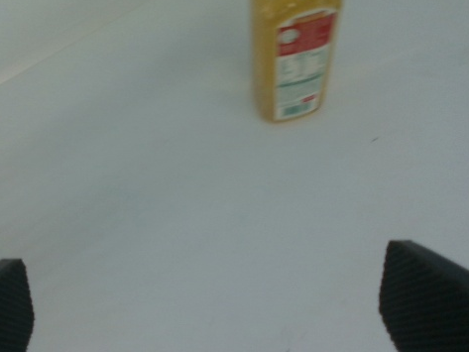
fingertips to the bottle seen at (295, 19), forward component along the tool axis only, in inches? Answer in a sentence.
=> Depth-wise, along the approach, the bottle seen at (295, 19) lies in front of the fingers by 9.0 inches.
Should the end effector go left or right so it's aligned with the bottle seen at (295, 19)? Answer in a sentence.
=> With the gripper as reference, the bottle seen at (295, 19) sits to the right.
